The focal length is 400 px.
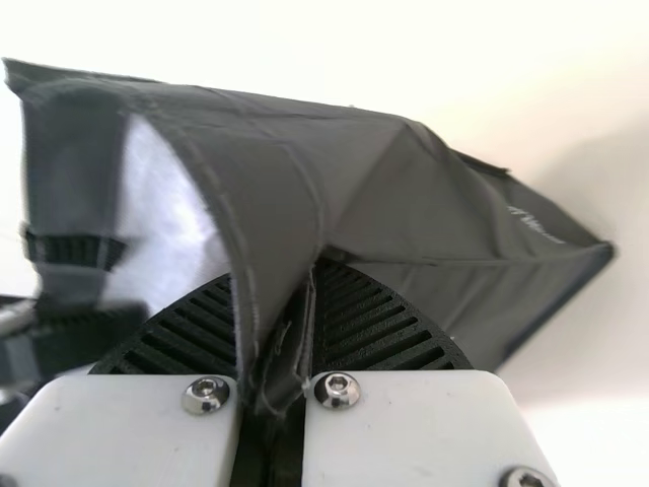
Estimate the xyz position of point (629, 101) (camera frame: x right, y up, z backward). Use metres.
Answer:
(0.304, 0.141, -0.394)

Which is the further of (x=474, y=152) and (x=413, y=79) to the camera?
(x=413, y=79)

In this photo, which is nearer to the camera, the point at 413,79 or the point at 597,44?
the point at 597,44

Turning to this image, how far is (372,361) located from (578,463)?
0.38m

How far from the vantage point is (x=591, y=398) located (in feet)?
1.15

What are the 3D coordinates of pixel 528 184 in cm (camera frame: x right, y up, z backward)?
(22.7, 6.5, -44.1)

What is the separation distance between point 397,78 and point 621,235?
353 millimetres

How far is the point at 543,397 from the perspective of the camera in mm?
377

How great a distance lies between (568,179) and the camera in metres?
0.41

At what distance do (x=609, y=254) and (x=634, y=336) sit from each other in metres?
0.07

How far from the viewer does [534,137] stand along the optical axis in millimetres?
450

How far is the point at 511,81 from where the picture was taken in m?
0.49

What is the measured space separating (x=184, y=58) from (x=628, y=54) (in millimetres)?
556

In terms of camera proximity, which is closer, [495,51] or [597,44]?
[597,44]

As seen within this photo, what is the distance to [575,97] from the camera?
43.0 cm

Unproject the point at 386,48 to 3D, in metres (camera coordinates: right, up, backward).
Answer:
(0.087, 0.274, -0.559)

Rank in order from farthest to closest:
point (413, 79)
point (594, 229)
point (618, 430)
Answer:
point (413, 79)
point (594, 229)
point (618, 430)

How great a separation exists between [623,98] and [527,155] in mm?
99

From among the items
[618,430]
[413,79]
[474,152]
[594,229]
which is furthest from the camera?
[413,79]

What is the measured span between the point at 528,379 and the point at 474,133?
29.8 cm

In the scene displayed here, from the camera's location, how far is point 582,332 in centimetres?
36.9

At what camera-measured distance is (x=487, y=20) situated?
501 millimetres

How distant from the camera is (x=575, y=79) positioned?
435mm
